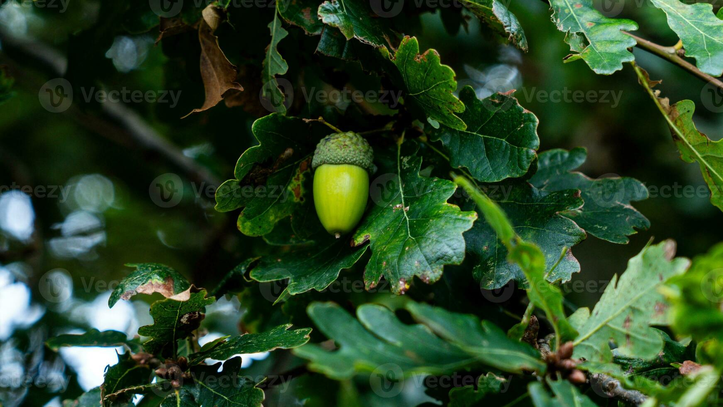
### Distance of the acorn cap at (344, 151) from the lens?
Close to 0.202 m.

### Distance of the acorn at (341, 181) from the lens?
Close to 0.200 m.

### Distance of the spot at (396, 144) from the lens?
Close to 0.217 m.

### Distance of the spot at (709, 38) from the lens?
Close to 0.197 m.

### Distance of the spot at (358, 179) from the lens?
Close to 0.203 m.

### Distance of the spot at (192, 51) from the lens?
Close to 0.250 m.

